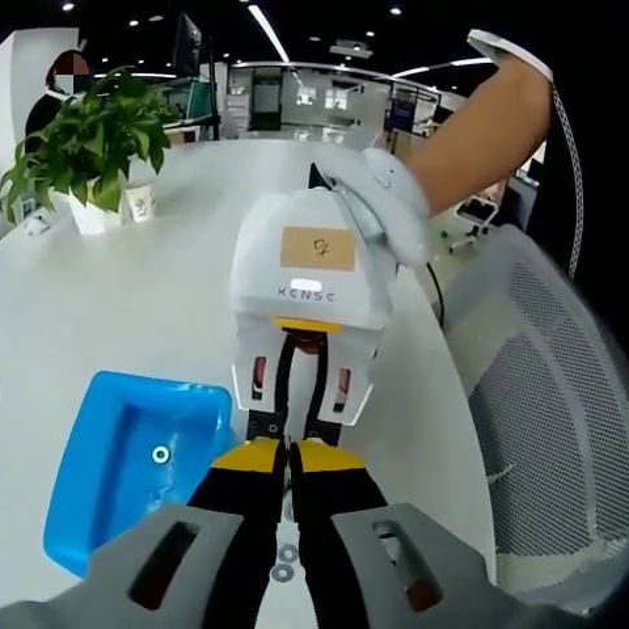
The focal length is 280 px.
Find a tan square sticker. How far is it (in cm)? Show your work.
Pixel: (311, 248)
Edge pixels: (282, 245), (354, 250)
Size in the image = sqrt((354 - 282)^2 + (250 - 245)^2) = 72 px
Actual size ≈ 2.5 cm
Distance = focal length * actual size / size in the image = 280 * 2.5 / 72 = 9.7 cm
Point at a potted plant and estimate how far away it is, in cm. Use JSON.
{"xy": [77, 157], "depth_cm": 32.2}
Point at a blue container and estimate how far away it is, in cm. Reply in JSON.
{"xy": [147, 435], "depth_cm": 20.3}
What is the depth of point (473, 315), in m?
0.298
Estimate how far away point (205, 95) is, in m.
1.152
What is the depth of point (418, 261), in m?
0.101
